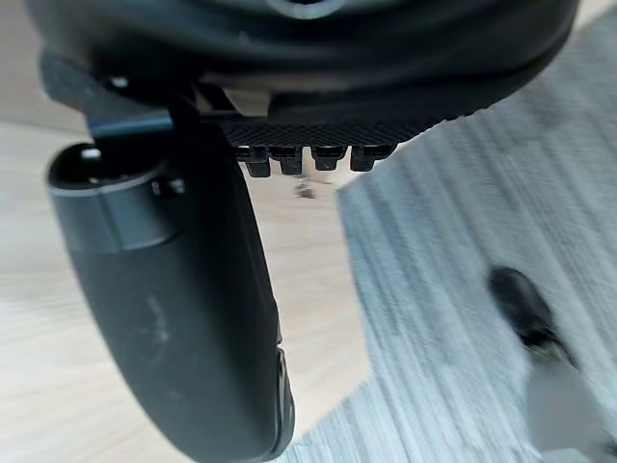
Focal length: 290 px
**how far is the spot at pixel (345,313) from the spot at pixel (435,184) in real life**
12.7in

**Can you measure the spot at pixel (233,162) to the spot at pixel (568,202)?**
23.4in

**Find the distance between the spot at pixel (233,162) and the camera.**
2.6in

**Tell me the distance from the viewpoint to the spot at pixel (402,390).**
25.8in

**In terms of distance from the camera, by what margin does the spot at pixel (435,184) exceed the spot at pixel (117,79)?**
21.6in

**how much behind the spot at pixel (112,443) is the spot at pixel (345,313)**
13.0in

